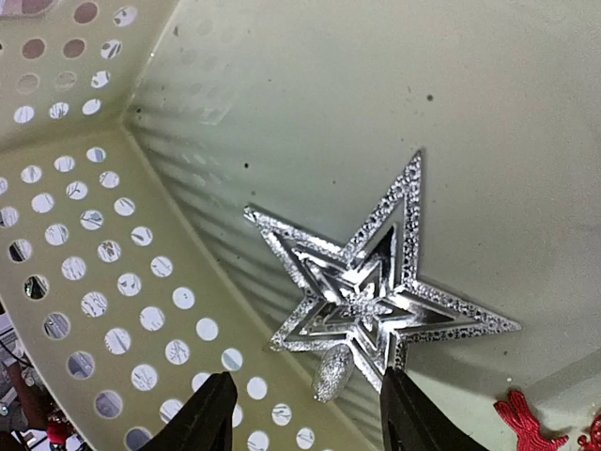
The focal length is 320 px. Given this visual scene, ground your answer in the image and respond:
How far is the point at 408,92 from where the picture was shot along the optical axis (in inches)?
2.86

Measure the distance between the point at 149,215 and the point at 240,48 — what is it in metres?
0.074

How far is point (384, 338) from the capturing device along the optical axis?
0.099 metres

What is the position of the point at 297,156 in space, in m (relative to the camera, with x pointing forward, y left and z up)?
(0.094, 0.001, 0.020)

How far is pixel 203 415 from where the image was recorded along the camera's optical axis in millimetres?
70

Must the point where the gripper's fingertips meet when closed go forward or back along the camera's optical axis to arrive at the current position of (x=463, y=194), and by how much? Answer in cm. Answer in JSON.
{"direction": "back", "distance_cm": 1.9}

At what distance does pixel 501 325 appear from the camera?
0.079 meters

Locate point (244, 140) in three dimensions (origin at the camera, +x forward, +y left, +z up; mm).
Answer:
(102, 19, 27)

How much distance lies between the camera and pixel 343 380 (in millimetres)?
115

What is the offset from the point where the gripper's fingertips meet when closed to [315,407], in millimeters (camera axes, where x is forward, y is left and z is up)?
(21, -4, -21)

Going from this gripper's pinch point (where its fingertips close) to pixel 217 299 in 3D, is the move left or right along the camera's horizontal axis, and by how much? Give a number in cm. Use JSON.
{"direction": "left", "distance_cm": 3.4}

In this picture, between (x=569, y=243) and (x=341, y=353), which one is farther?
(x=341, y=353)

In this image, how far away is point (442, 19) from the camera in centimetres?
6.2

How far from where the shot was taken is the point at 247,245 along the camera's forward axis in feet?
0.381

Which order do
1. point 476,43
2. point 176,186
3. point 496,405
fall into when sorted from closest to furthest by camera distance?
1. point 476,43
2. point 496,405
3. point 176,186

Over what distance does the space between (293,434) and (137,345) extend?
6.5 cm

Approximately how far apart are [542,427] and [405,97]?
125 millimetres

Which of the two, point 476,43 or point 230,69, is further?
point 230,69

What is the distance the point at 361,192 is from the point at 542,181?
4.9 centimetres

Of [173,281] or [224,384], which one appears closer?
[224,384]

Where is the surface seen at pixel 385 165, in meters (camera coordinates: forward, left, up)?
(0.082, -0.022, 0.015)

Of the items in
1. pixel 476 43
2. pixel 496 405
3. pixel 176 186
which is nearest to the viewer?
pixel 476 43

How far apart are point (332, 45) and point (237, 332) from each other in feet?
0.340

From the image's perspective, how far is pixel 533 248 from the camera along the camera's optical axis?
0.068 m

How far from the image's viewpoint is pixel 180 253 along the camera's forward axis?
121mm

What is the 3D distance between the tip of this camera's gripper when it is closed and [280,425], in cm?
2.5

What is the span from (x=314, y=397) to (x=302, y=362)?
0.016m
